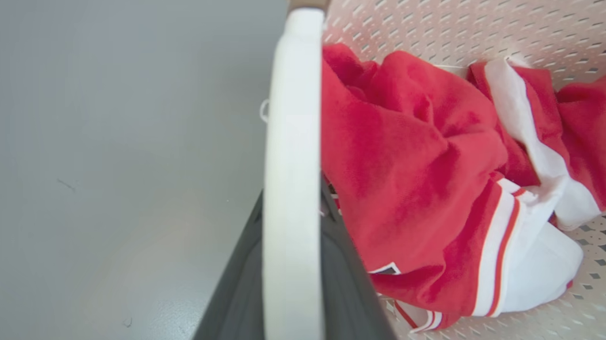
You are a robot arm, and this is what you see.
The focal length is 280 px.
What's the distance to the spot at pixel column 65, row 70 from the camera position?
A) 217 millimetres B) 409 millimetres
A)
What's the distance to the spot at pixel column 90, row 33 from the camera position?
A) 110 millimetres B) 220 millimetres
B)
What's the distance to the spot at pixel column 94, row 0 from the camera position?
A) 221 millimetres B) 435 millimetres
A)
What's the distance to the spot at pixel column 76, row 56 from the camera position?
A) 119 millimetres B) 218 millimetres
B)
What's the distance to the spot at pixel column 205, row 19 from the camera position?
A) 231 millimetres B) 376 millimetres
A)
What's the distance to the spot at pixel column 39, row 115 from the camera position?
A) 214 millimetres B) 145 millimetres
A)
